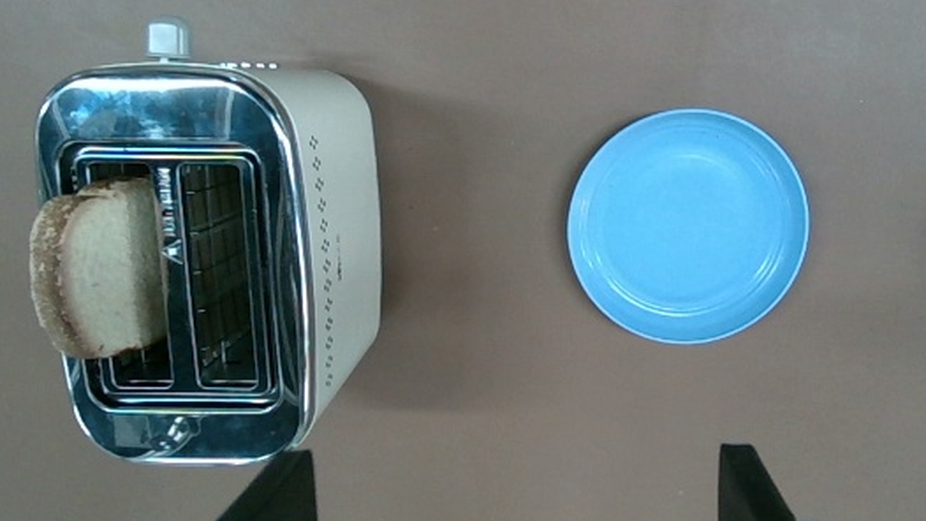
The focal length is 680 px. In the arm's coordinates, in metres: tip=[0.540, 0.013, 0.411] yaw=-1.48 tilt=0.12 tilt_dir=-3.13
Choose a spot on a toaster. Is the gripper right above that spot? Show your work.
Toaster: pixel (333, 233)
Going straight down, the gripper lands at: (557, 177)
Error right in the image: about -0.146 m
Error up in the image: about -0.012 m
Image right, in the arm's axes = (cos(yaw), sin(yaw)) = (cos(-1.48), sin(-1.48)) = (0.091, -0.996)
Image up, in the arm's axes = (-sin(yaw), cos(yaw)) = (0.996, 0.091)
Move = error right * image right + error up * image up = -0.146 * (0.091, -0.996) + (-0.012) * (0.996, 0.091) = (-0.025, 0.144) m
New position = tip + move = (0.540, 0.013) + (-0.025, 0.144) = (0.515, 0.157) m
Length of the move = sqrt((-0.025)^2 + 0.144^2) = 0.146 m
Lined up (within 0.02 m)? 0.146 >= 0.02, so no
